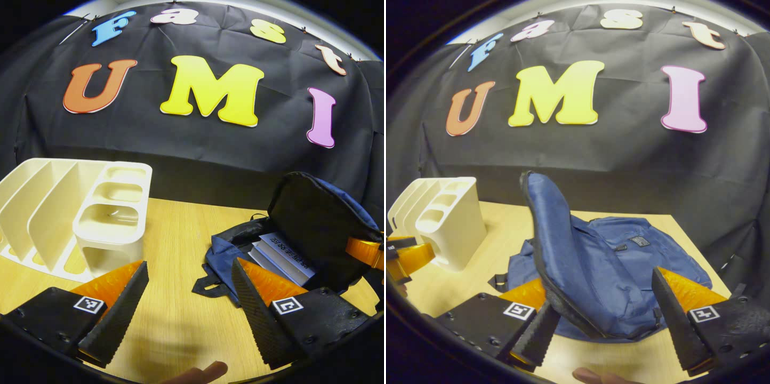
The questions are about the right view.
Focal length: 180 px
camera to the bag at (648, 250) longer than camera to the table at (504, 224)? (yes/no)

no

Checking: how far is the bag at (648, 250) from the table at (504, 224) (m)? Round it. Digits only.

0.46

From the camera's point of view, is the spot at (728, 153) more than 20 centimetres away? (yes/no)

yes

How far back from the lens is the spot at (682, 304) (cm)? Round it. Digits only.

6

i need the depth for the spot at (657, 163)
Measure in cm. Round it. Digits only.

53

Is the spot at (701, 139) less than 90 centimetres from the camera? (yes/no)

yes

